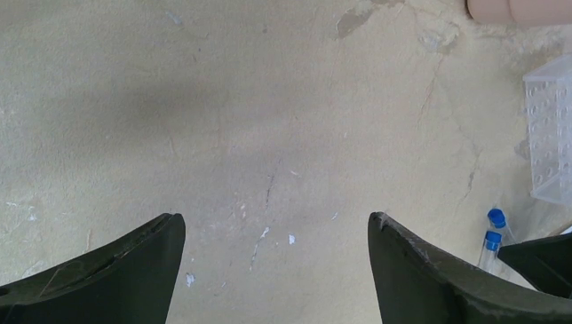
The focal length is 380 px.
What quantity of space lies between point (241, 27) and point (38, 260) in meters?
0.162

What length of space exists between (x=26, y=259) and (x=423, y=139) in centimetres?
27.3

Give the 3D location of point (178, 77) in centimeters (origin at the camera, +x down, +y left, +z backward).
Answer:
(-4.6, 5.8, -20.8)

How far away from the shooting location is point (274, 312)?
10.50 inches

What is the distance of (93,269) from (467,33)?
0.320m

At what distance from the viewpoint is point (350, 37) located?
0.836ft

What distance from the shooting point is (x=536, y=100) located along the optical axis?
1.208 ft

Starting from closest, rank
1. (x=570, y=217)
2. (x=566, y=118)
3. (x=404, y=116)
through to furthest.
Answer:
(x=404, y=116), (x=566, y=118), (x=570, y=217)

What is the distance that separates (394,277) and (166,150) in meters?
0.147

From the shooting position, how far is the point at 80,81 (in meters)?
0.186

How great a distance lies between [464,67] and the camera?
0.313 meters

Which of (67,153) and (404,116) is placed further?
(404,116)

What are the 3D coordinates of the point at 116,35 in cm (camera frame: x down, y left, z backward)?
(-6.3, 8.4, -19.0)

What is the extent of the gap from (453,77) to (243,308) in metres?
0.241

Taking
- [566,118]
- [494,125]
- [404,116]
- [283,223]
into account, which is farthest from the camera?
[566,118]

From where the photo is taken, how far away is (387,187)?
0.296 metres

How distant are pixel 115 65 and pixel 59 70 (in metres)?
0.024

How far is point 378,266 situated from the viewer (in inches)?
5.08

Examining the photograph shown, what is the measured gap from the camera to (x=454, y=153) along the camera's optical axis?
12.82 inches

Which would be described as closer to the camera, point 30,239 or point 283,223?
point 30,239

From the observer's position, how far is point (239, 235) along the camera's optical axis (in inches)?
9.57

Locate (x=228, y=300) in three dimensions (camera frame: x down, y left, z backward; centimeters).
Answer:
(8.9, 3.7, -24.8)

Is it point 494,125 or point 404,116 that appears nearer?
point 404,116
